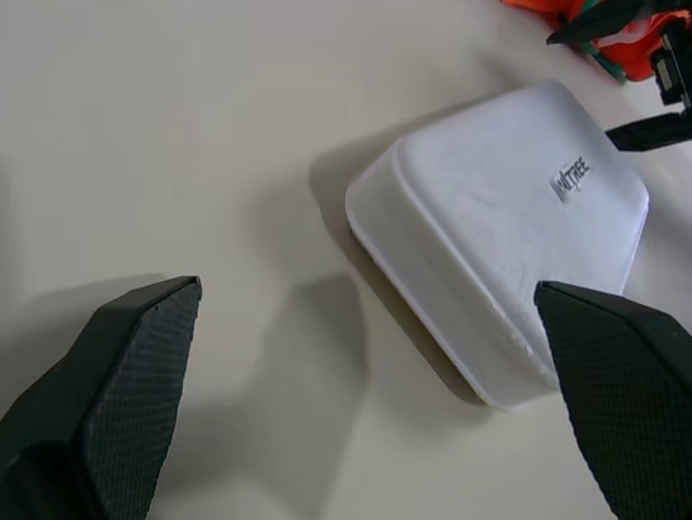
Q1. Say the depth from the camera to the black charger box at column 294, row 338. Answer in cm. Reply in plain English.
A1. There isn't a black charger box in this view.

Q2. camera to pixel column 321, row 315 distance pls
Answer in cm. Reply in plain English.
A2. Roughly 13.7 centimetres from the viewpoint.

